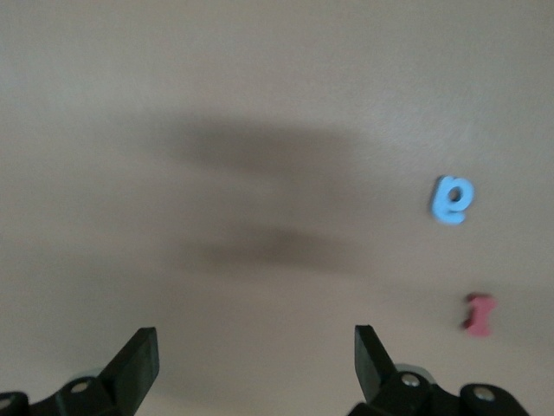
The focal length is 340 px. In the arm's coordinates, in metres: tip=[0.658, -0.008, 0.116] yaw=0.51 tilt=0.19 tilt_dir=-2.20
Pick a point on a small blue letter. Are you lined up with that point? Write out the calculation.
Small blue letter: at (453, 198)
Going straight down, the gripper lands at: (289, 253)
Error right in the image ≈ 0.123 m
Error up in the image ≈ 0.048 m
Image right, in the arm's axes = (cos(yaw), sin(yaw)) = (cos(0.51), sin(0.51)) = (0.873, 0.488)
Image up, in the arm's axes = (-sin(yaw), cos(yaw)) = (-0.488, 0.873)
Move = error right × image right + error up × image up = 0.123 × (0.873, 0.488) + 0.048 × (-0.488, 0.873) = (0.084, 0.102) m
New position = tip + move = (0.658, -0.008) + (0.084, 0.102) = (0.742, 0.094) m
Length of the move = √(0.084² + 0.102²) = 0.132 m
Lined up (within 0.02 m)? 0.132 ≥ 0.02, so no
